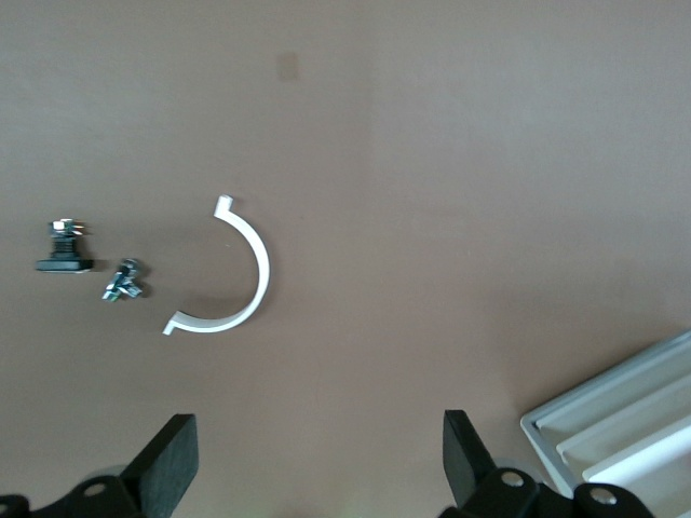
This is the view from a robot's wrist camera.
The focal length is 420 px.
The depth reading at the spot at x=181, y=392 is 58.0 centimeters.
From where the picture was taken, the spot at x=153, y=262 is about 53.2 centimeters away.
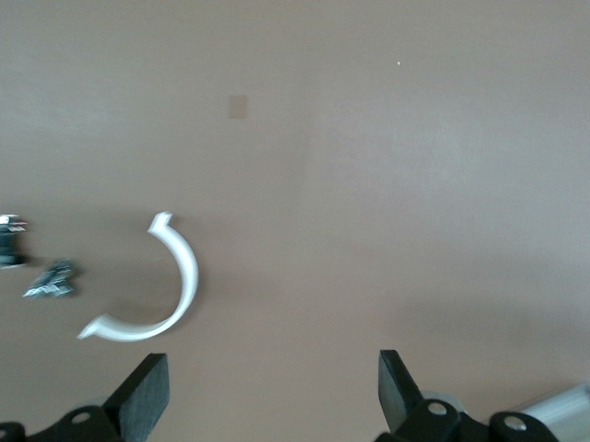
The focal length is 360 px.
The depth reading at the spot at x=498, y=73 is 47.1 centimeters.
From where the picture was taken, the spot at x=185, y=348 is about 49.9 centimeters away.
